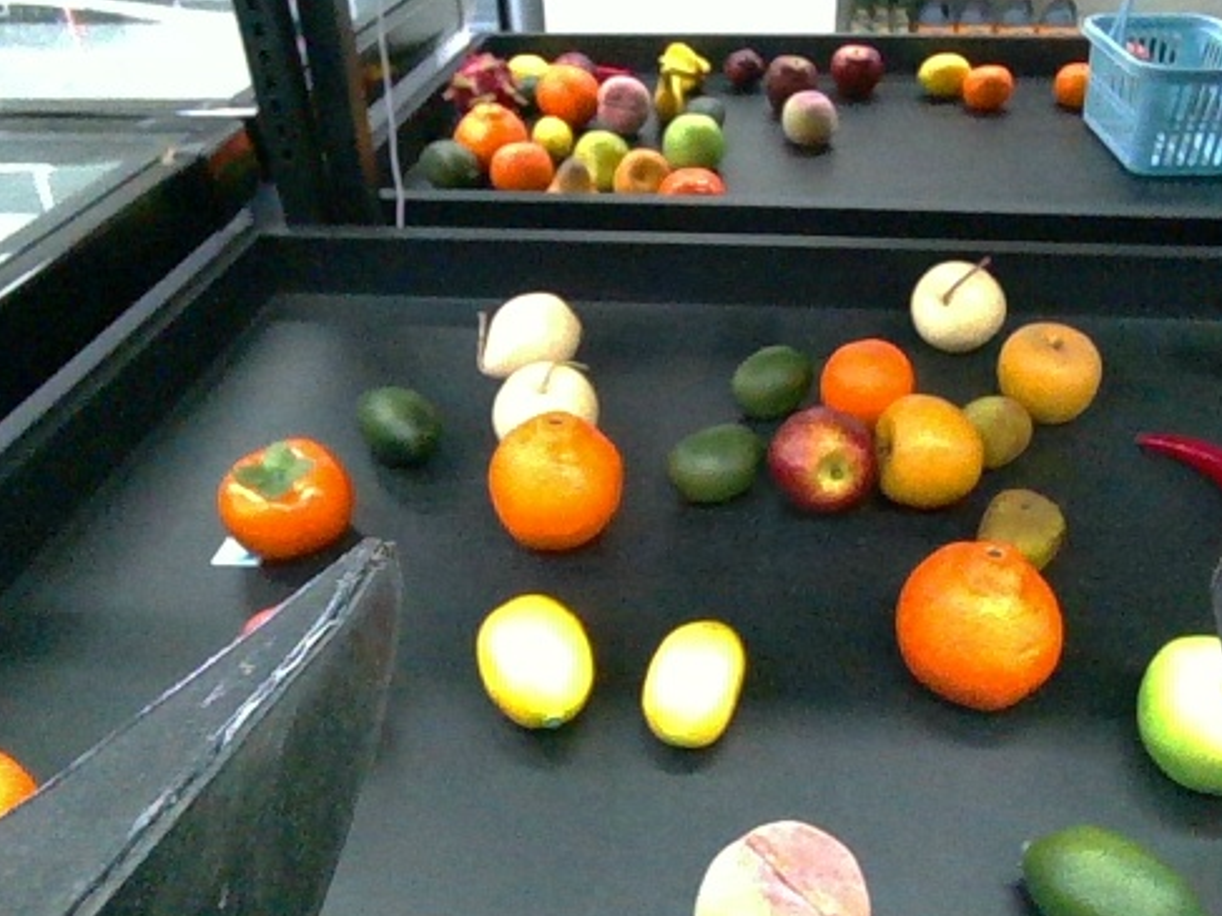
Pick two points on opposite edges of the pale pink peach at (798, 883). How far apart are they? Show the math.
Actual span ≈ 7.9 cm
Edge pixels: (701, 883), (864, 883)
Span in pixels = 864 − 701 = 163 px
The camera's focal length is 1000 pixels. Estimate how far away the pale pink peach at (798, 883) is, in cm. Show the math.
Distance = focal length × actual span ÷ span in pixels = 1000 × 7.9 ÷ 163 = 48.5 cm
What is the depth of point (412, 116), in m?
1.37
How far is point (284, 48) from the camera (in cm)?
99.1
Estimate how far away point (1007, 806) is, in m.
0.54
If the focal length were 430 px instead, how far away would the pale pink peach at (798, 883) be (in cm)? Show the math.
Distance = focal length × actual span ÷ span in pixels = 430 × 7.9 ÷ 163 = 20.8 cm
